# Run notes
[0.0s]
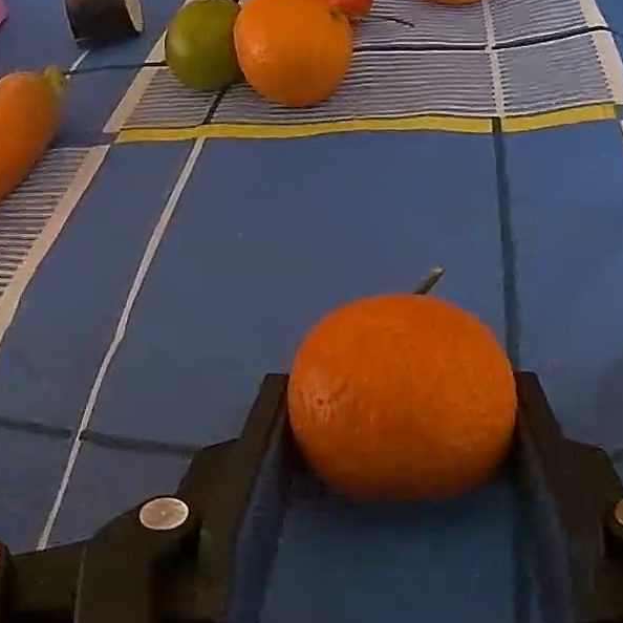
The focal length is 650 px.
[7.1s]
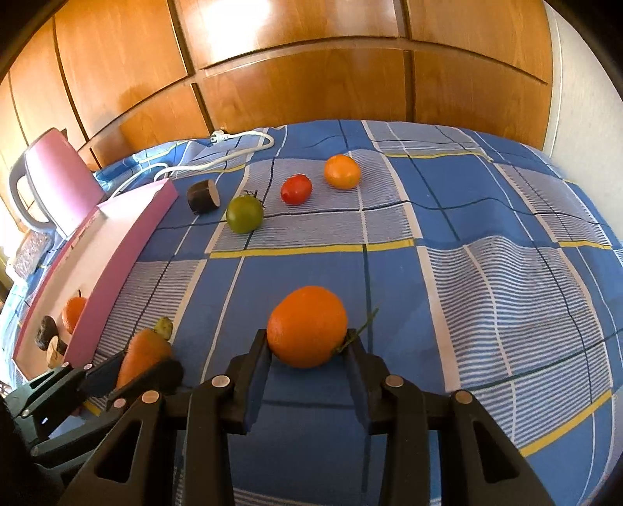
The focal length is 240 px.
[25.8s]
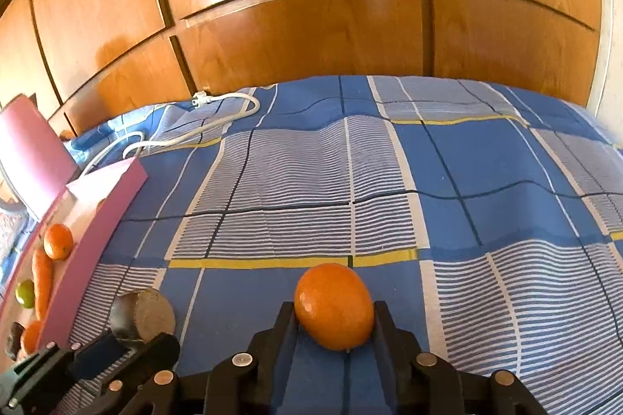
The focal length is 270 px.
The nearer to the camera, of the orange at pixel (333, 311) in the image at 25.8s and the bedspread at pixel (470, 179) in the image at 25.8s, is the orange.
